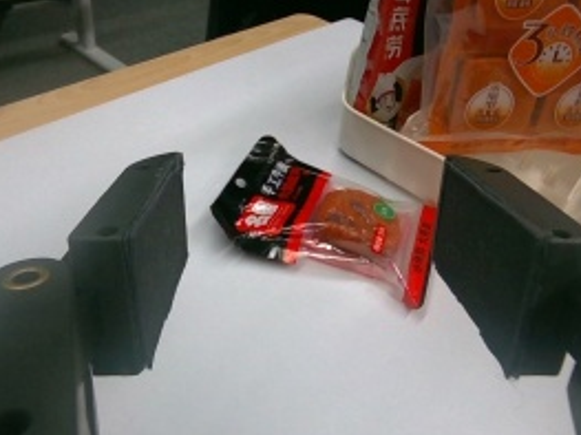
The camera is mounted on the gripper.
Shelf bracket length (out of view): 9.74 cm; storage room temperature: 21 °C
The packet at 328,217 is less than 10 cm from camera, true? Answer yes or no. No
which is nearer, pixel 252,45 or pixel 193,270 pixel 193,270
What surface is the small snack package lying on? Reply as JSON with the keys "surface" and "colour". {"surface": "tabletop", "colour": "white"}
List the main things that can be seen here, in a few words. Snack packages, white container, table, gripper jaws
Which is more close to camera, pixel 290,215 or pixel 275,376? pixel 275,376
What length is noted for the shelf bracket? The shelf bracket's noted length is 9.74 cm.
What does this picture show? A snack in a black, red and clear wrapper lies on a white surface between two dark gripper jaws, with a white container of other packages behind it.
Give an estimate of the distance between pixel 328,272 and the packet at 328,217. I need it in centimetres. 3.8
